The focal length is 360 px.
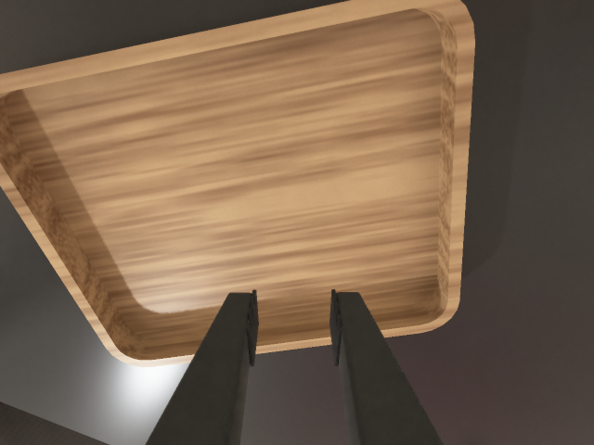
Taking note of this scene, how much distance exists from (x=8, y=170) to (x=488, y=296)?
0.891ft

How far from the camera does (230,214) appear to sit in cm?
19.4

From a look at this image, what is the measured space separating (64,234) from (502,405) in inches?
13.14

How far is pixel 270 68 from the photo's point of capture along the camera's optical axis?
6.20 inches

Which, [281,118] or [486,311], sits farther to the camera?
[486,311]

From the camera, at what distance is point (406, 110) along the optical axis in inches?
6.57

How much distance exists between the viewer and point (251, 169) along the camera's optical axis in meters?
0.181

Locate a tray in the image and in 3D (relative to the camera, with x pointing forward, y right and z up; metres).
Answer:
(251, 174), at (0.183, -0.023, 0.024)

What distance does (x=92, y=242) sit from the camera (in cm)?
20.3

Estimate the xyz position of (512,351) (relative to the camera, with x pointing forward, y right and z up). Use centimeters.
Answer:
(25.4, 15.3, -9.2)

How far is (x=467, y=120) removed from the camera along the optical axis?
152 mm

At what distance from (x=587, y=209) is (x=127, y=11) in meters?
0.249

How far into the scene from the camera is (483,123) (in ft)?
0.567

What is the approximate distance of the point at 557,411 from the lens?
28.9cm

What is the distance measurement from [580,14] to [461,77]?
2.41 inches

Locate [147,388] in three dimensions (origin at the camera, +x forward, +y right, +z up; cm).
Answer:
(27.3, -11.4, -12.7)

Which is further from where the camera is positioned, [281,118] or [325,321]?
[325,321]

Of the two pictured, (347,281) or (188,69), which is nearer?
(188,69)
